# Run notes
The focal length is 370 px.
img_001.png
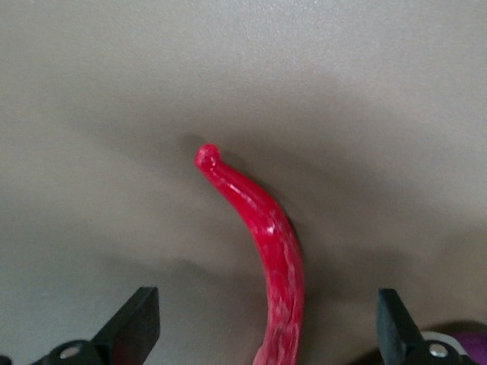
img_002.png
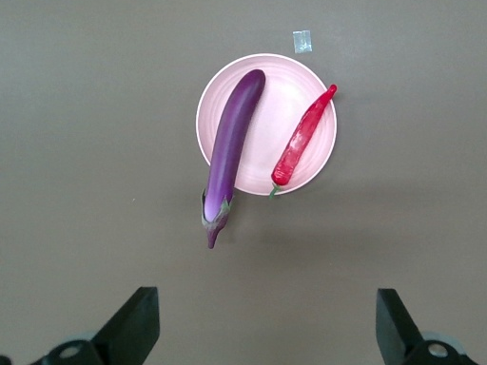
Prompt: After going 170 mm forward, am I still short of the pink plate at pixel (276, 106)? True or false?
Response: true

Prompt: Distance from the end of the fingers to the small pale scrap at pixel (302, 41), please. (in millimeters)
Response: 416 mm

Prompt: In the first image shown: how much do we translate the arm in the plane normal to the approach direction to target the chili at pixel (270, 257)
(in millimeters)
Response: 1 mm right; 17 mm up

